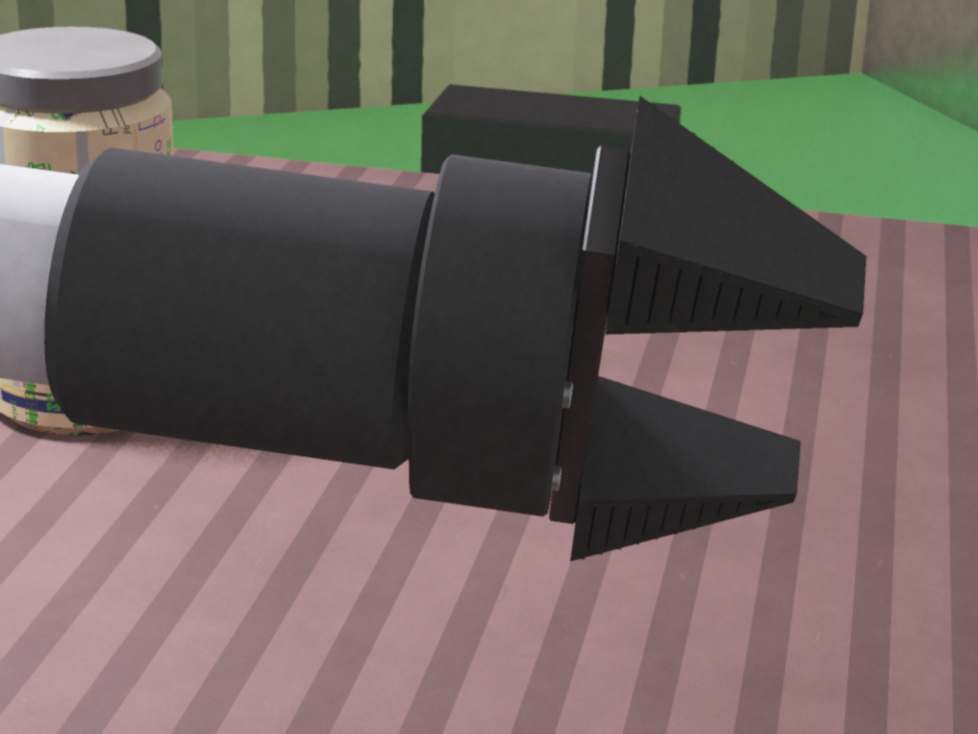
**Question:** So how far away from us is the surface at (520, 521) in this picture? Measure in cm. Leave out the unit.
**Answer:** 68.2

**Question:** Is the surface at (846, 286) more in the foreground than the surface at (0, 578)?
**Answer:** Yes

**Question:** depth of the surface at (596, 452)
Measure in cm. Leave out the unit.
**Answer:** 41.4

